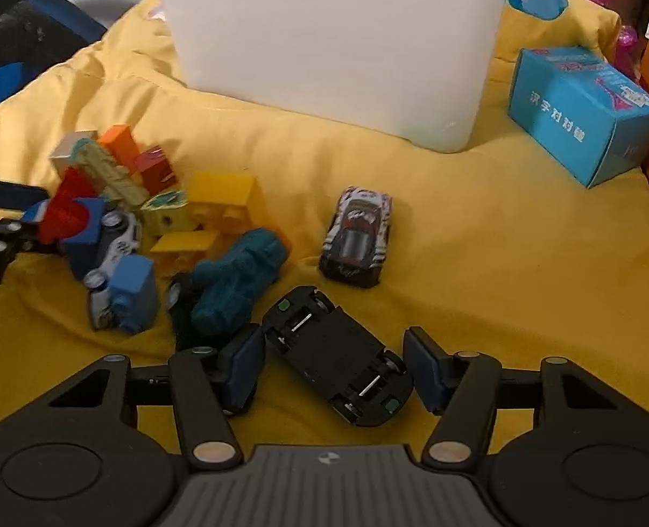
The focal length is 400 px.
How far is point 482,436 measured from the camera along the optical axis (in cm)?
6.1

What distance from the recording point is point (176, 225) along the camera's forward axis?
0.184 meters

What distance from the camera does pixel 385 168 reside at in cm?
22.1

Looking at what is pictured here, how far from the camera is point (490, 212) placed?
199 mm

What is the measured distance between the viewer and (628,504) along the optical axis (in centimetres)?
3.7

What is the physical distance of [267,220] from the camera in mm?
189

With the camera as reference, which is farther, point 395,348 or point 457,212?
point 457,212

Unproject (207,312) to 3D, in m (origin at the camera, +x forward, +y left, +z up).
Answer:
(0.140, 0.042, -0.018)

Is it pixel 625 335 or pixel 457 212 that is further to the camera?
pixel 457 212

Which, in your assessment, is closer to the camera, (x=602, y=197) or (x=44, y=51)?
(x=602, y=197)

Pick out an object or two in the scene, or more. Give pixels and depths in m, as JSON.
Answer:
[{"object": "bin", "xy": [329, 20], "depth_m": 0.189}, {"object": "white-and-red car", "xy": [359, 235], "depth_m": 0.172}, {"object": "teal toy vehicle", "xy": [238, 278], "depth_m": 0.153}, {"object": "upturned black toy car", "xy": [340, 356], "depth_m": 0.123}, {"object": "blue carton", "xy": [582, 112], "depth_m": 0.198}]

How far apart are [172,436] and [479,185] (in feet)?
0.648

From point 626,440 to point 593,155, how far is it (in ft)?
0.702

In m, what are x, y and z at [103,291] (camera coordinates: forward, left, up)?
(0.148, 0.091, -0.013)

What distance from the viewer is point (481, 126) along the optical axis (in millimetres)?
253

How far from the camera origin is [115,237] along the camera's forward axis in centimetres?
16.8

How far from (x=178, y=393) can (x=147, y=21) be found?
1.436ft

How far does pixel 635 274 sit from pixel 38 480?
240mm
